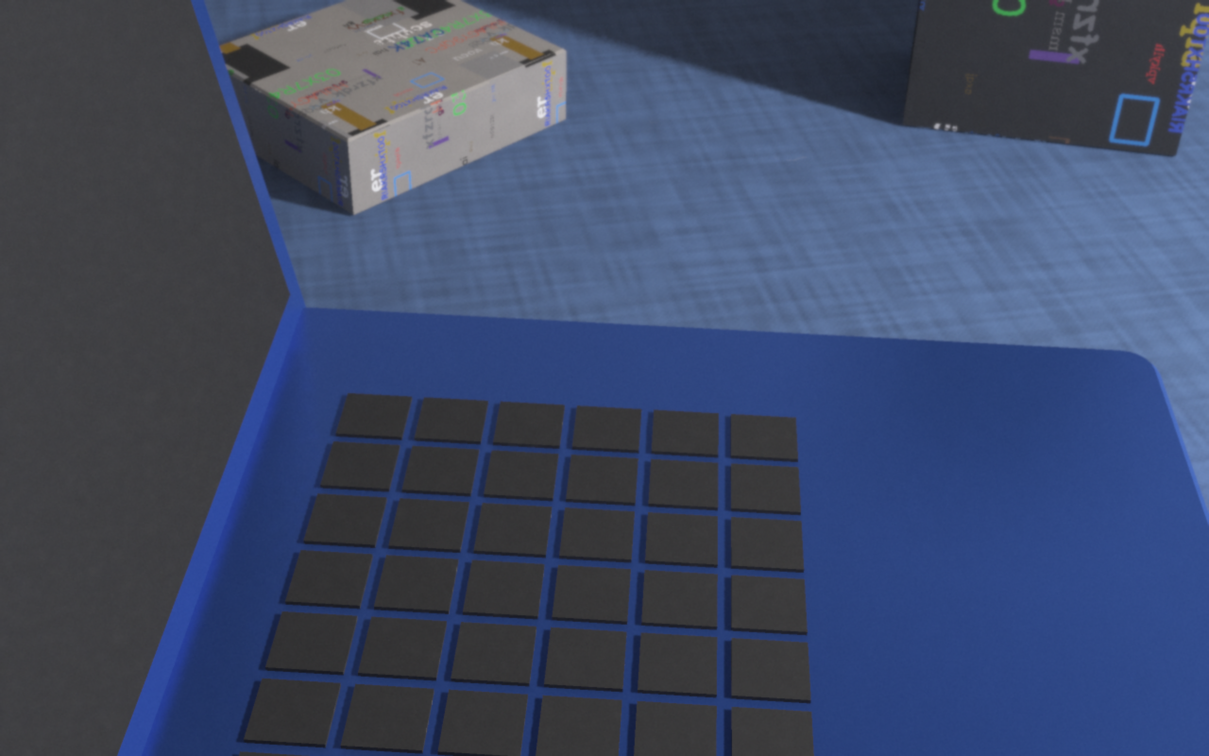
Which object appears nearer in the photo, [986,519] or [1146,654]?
[1146,654]

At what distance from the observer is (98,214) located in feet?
1.063

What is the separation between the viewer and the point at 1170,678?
343 mm

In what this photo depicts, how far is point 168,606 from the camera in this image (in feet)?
1.109

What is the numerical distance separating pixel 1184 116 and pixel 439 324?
10.20 inches

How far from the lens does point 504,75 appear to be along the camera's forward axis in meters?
0.522

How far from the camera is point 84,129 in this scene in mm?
322

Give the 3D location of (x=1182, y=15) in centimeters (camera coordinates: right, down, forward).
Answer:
(17.9, -11.2, 51.4)

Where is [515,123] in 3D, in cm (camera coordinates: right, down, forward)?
(-2.9, -8.2, 53.5)

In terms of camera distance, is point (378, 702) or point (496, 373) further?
point (496, 373)

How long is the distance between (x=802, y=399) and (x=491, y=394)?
0.078 metres

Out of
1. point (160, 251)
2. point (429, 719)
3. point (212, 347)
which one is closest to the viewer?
point (429, 719)

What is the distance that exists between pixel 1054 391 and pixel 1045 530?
0.054 metres

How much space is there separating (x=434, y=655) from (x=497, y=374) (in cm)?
9.8

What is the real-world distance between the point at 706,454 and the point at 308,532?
9.5cm

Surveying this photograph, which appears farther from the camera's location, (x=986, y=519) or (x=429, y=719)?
(x=986, y=519)

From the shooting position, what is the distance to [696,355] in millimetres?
429

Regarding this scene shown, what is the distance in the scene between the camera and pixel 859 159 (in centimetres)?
53.7

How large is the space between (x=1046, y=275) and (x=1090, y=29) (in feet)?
0.300

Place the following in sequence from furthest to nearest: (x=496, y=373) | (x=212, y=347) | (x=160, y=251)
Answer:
(x=496, y=373)
(x=212, y=347)
(x=160, y=251)

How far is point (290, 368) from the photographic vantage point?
42.1cm

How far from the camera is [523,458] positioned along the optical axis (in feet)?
1.288

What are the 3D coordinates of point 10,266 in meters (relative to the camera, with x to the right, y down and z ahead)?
(-0.103, -0.019, 0.288)
